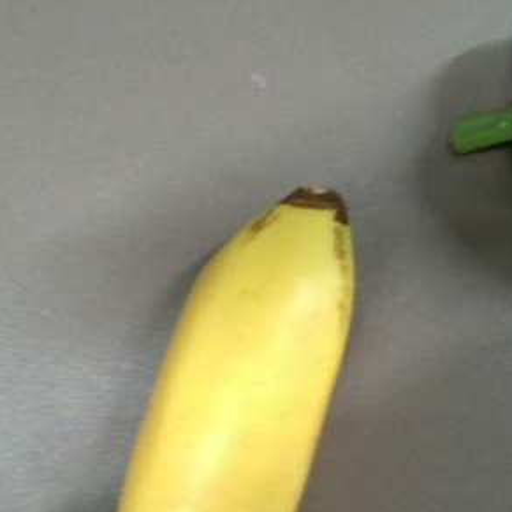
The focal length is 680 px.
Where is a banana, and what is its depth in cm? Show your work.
Position in the image: (220, 460)
Endpoints: (129, 466), (300, 495)
Size in pixels = √((300 - 129)² + (495 - 466)²) = 173 px
Real size ≈ 3.6 cm
Depth = focal length × real size / size in pixels = 680 × 3.6 / 173 = 14.2 cm
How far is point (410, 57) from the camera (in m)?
0.166
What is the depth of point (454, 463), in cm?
17.1
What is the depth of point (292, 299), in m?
0.136
